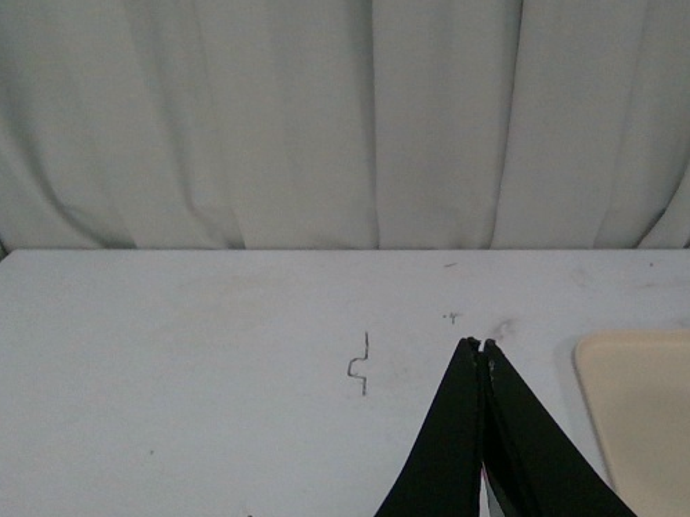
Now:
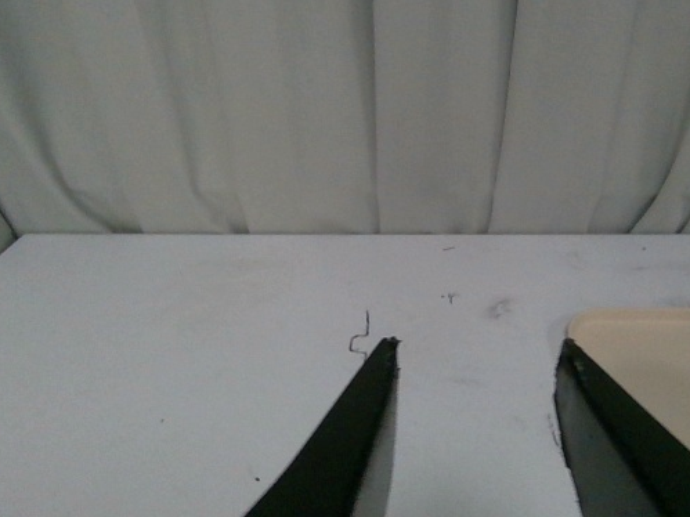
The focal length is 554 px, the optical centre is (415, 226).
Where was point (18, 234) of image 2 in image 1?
[8, 249]
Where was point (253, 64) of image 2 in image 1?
[248, 77]
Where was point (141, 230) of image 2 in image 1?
[135, 245]
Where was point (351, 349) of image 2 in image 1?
[350, 373]
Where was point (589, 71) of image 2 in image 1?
[596, 83]
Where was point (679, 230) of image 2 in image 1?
[688, 245]
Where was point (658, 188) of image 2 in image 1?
[667, 202]
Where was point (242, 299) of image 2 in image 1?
[237, 319]
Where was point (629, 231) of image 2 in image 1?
[636, 246]
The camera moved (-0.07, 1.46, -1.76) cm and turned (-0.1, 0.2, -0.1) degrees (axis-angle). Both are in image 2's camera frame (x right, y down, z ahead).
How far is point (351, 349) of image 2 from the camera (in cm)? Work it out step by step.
Match in image 1: (350, 373)
Lens distortion: small
With the camera's turn undone = (350, 373) rotated by (0.1, -0.2, 0.1) degrees = (348, 372)
Disparity in y = 372 - 349 = 23 px
Pixels from centre = 372 - 226 = 146 px
Depth = (focal length * move down - pixels from centre * move ahead) / disparity = (554 * 1.46 - 146 * (-1.76)) / 23 = (808.84 - (-256.96)) / 23 = 1065.8 / 23 = 46.3 cm
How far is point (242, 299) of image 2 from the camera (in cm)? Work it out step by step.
Match in image 1: (237, 319)
Lens distortion: small
With the camera's turn undone = (237, 319) rotated by (0.1, -0.2, 0.1) degrees = (235, 318)
Disparity in y = 318 - 299 = 19 px
Pixels from centre = 318 - 226 = 92 px
Depth = (focal length * move down - pixels from centre * move ahead) / disparity = (554 * 1.46 - 92 * (-1.76)) / 19 = (808.84 - (-161.92)) / 19 = 970.76 / 19 = 51.1 cm
